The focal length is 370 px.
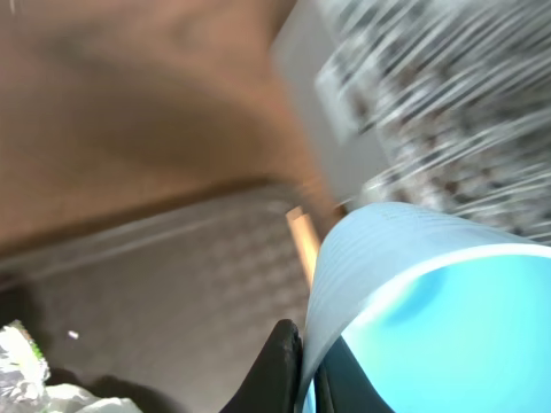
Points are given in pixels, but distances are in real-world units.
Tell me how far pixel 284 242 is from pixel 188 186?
8.8 cm

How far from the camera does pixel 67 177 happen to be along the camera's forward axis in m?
0.275

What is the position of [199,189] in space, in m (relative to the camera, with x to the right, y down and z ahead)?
(-0.059, -0.013, 0.301)

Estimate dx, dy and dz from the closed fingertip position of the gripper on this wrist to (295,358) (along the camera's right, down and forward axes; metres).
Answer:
(-0.003, -0.003, -0.019)

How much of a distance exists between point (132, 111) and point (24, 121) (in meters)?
0.071

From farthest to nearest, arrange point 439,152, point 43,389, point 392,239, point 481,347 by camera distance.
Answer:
point 439,152, point 43,389, point 481,347, point 392,239

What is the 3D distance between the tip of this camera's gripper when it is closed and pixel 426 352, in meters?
0.064

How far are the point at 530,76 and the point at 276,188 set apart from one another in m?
0.374

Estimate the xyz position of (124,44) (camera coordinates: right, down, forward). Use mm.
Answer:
(-123, -133, 314)

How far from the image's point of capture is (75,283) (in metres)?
0.257

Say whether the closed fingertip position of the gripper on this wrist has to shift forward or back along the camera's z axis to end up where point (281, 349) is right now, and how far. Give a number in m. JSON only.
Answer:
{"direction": "back", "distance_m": 0.020}

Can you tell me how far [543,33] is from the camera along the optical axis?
0.451 m

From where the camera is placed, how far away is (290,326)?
3.47 inches

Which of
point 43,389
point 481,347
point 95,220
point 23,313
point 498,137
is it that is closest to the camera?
point 481,347

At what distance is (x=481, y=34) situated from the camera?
42.0 centimetres

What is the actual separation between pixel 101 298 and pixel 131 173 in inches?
3.62

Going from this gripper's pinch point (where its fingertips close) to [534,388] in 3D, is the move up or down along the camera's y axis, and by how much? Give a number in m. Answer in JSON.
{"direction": "down", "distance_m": 0.019}

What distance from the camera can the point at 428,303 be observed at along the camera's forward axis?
0.140 m

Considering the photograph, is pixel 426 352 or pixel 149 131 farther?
pixel 149 131

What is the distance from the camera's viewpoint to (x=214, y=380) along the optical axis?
0.872ft

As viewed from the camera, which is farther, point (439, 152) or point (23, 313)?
point (439, 152)

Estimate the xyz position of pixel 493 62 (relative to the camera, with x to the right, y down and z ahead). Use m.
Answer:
(0.260, -0.172, 0.423)

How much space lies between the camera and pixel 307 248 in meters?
0.309

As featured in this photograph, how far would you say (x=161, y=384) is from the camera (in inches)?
10.07

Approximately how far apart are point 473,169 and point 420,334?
11.92 inches

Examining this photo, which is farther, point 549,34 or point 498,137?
point 549,34

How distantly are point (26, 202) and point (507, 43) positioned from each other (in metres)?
0.522
